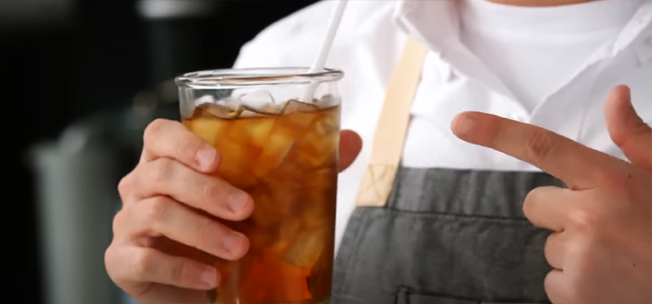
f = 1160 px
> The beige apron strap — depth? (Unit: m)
Approximately 0.79 m
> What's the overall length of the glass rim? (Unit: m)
Approximately 0.09 m
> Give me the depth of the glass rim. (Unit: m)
Approximately 0.60 m
